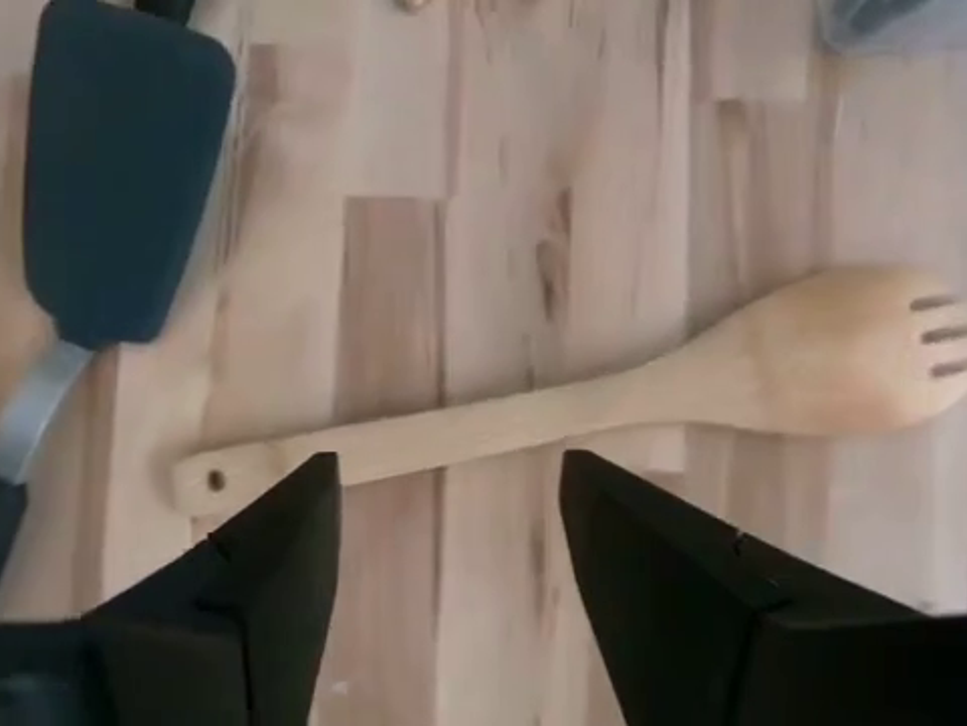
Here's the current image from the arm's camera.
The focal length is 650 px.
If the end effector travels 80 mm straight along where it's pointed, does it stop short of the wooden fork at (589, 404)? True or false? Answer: True
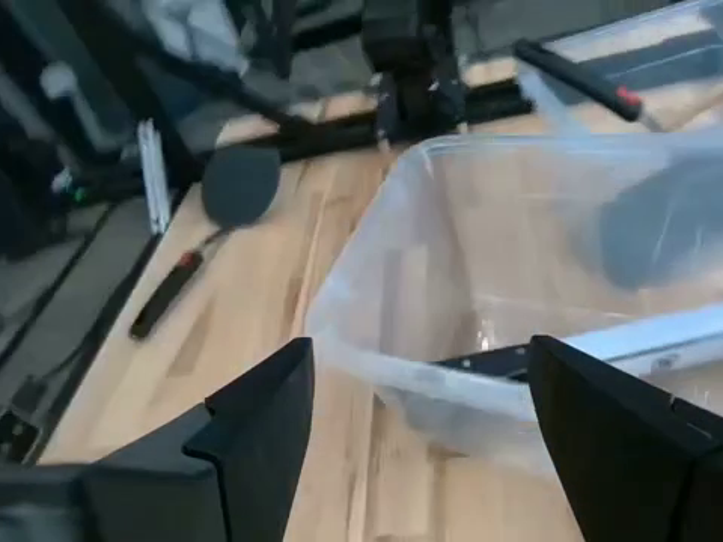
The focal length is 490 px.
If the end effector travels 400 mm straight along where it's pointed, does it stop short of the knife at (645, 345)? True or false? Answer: False
